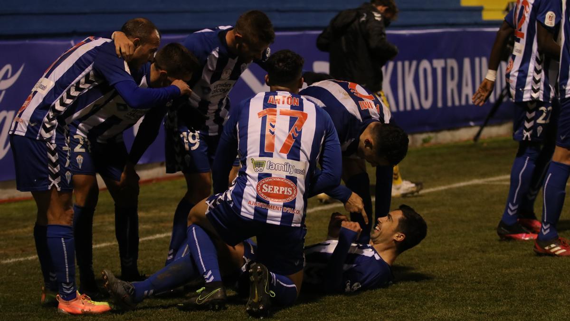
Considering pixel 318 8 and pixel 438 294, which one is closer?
pixel 438 294

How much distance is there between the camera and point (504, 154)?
2517 centimetres

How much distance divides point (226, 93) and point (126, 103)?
189cm

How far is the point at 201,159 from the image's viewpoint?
38.9ft

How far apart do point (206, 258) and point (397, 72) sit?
17.3 metres

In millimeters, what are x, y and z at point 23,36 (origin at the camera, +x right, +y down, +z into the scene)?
(-3253, -1534, 20984)

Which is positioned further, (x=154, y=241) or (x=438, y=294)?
(x=154, y=241)

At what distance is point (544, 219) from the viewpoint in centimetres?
1245

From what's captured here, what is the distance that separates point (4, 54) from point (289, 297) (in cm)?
973

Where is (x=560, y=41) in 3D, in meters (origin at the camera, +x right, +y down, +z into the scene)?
(2.09, -0.90, 12.85)

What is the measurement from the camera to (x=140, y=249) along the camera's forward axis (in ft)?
46.0

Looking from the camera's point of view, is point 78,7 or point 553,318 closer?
point 553,318

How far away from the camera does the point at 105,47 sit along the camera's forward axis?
9805mm

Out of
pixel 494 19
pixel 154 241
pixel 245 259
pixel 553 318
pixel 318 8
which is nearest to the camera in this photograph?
pixel 553 318

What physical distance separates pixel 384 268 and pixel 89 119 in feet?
6.84

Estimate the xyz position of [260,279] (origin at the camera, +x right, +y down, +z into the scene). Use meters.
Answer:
(-0.13, 0.64, 9.08)

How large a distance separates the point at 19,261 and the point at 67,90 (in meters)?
3.84

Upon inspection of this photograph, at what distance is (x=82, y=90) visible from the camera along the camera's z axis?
9930 mm

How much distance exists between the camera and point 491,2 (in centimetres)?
3562

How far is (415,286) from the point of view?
35.2ft

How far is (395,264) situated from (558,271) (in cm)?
143

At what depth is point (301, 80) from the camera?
1062 centimetres

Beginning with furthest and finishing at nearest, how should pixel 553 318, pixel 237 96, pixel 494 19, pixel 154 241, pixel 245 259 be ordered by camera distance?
pixel 494 19 → pixel 237 96 → pixel 154 241 → pixel 245 259 → pixel 553 318
